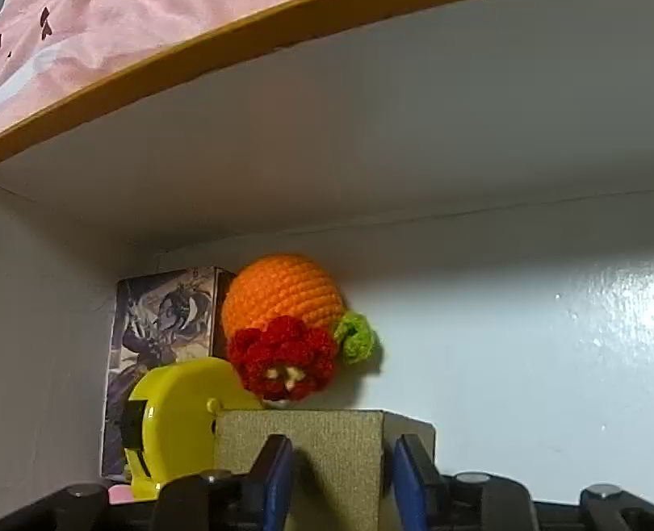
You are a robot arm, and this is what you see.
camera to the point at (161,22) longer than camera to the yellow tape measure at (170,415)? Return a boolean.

true

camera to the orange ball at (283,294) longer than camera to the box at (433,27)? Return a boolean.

true

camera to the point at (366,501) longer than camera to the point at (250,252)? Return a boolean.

false

